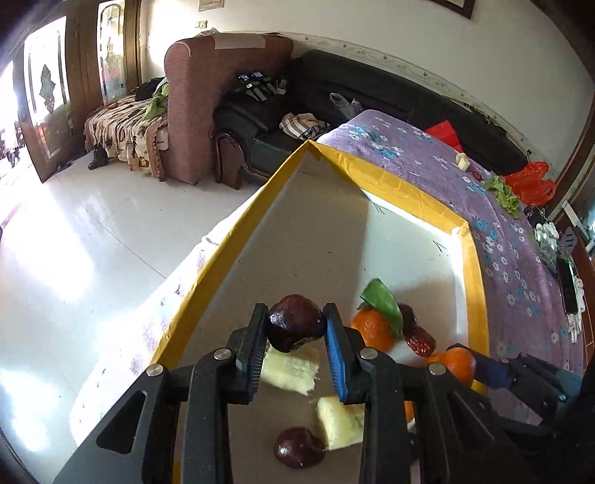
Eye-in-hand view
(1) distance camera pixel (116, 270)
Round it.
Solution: About 90 centimeters from the camera.
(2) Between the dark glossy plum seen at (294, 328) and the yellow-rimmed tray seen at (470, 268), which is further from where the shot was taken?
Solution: The yellow-rimmed tray lies farther out.
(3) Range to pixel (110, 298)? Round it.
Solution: 82 centimeters or so.
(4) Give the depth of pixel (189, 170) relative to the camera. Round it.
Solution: About 117 centimeters.
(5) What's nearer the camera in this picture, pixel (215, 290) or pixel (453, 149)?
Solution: Going with pixel (215, 290).
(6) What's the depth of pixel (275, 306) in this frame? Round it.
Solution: Around 11 centimeters.
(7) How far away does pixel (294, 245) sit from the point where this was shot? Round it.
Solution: Close to 20 centimeters.
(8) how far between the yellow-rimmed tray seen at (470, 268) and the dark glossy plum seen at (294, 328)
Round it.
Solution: It comes to 21 centimeters.
